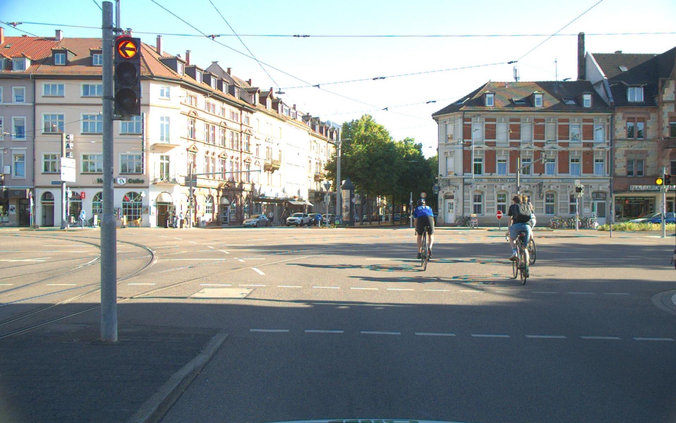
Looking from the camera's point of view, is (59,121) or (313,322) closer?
(313,322)

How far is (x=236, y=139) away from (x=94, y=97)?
1899 centimetres

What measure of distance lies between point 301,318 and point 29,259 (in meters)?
11.4

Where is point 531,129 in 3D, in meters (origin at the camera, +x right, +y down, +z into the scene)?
(19.27, -7.63, 58.17)

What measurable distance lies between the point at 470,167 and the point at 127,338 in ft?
177

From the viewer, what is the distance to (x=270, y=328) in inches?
280

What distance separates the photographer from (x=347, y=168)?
68297 millimetres

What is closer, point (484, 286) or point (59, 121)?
point (484, 286)

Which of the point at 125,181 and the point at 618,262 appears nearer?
the point at 618,262

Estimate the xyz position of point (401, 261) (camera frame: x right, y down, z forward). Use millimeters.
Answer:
(1648, 1435, 16209)

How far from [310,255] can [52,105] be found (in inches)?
1953

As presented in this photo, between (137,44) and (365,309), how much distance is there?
4.64 metres

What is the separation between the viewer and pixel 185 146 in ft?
197

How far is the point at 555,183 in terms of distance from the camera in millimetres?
57963

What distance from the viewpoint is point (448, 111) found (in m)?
58.8

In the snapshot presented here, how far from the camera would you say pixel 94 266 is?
1411 cm

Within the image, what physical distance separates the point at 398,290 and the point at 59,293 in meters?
5.90

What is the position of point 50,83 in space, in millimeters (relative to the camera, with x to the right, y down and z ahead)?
(-29421, -11903, 57079)

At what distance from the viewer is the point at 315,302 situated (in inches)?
355

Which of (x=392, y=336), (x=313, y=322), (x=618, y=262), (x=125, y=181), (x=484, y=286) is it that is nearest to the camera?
(x=392, y=336)

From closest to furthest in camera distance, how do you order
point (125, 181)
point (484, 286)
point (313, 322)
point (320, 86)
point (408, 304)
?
point (313, 322) < point (408, 304) < point (484, 286) < point (320, 86) < point (125, 181)

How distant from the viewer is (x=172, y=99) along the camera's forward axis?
191 ft

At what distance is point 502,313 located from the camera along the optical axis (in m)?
8.44
